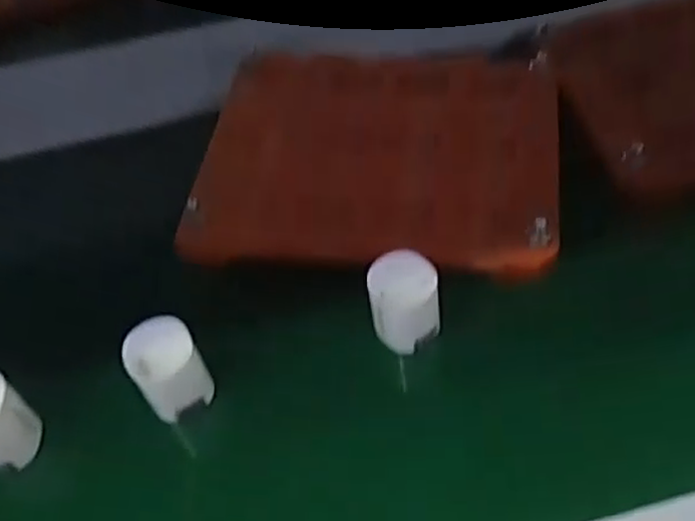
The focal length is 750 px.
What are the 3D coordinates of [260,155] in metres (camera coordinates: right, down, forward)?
(-0.047, -0.057, 0.408)

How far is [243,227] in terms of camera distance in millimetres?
379

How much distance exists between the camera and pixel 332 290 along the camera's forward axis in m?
0.376

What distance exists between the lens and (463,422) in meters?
0.377

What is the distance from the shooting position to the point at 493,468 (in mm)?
371

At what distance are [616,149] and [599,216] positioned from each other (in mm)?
38

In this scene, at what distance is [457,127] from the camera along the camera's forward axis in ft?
1.348

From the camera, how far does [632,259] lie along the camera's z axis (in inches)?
14.95

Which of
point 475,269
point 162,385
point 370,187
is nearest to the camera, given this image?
point 162,385

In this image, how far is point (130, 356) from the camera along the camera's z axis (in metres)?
0.318

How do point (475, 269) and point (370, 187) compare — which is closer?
point (475, 269)

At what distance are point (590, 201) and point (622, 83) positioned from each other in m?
0.074

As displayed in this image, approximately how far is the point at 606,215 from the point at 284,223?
0.168 metres

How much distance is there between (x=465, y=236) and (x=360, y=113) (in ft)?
0.333

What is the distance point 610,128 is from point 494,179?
0.072 metres

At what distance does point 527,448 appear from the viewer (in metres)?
0.373

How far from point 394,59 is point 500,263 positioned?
0.154m

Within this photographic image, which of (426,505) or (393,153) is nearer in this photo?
(426,505)

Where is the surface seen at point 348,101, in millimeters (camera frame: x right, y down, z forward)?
(1, -90, 425)

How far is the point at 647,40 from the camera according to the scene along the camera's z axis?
42.2 centimetres

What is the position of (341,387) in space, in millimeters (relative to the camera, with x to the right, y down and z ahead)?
(-3, 63, 374)

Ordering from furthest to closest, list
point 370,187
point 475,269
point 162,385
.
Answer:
1. point 370,187
2. point 475,269
3. point 162,385

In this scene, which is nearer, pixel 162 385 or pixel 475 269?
pixel 162 385
